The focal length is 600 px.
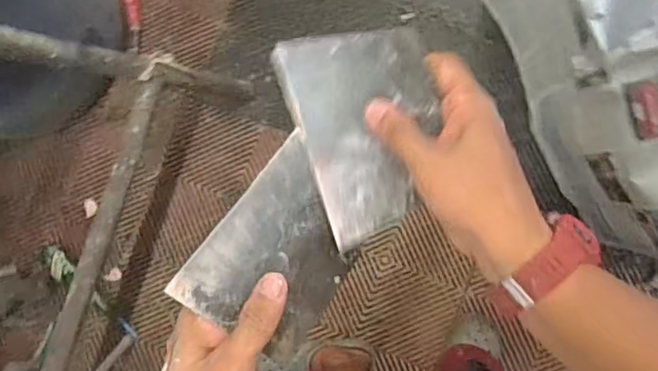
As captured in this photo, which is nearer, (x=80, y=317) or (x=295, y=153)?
(x=295, y=153)

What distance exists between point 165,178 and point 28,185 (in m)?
0.333

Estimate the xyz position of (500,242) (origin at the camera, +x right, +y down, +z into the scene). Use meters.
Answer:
(0.107, 0.035, 0.371)

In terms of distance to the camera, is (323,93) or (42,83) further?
(42,83)

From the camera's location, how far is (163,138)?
1.501m

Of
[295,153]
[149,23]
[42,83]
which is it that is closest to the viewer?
[295,153]

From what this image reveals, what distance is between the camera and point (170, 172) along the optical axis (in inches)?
59.96

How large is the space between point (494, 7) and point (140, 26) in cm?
90.4

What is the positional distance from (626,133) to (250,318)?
0.527 metres

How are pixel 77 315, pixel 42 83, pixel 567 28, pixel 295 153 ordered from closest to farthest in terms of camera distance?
pixel 295 153 → pixel 567 28 → pixel 77 315 → pixel 42 83

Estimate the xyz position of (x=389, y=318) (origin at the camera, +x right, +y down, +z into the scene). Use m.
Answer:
(0.148, 0.323, 1.454)

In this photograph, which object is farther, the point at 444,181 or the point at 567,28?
the point at 567,28

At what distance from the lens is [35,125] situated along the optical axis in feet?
4.720

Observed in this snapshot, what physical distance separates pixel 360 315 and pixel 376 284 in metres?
0.087

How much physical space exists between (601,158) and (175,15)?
3.897 ft

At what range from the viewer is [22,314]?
1.461 m

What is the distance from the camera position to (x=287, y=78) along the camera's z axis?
0.422 meters

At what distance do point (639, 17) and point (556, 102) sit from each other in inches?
6.56

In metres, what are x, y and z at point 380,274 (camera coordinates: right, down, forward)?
(0.125, 0.215, 1.450)

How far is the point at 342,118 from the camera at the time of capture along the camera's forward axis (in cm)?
42.5

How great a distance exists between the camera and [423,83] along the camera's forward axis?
16.67 inches

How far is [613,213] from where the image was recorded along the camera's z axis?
0.782 m

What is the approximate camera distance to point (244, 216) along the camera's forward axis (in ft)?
1.267
